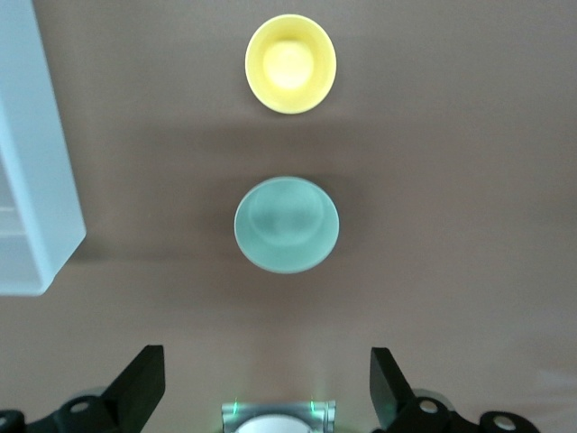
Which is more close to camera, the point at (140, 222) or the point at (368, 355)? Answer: point at (140, 222)
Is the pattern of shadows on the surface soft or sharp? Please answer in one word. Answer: Soft
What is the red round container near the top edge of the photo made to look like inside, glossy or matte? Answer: The container is yellow, not red; it looks glossy.
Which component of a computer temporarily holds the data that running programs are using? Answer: Random-access memory (RAM)
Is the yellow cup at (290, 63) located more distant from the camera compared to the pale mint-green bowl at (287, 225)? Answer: No.
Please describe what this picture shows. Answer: The picture shows two round, open containers, one yellow and one mint green, on a plain greyish-brown surface, with part of a pale blue translucent bin at the left and dark gripper parts along the bottom edge.
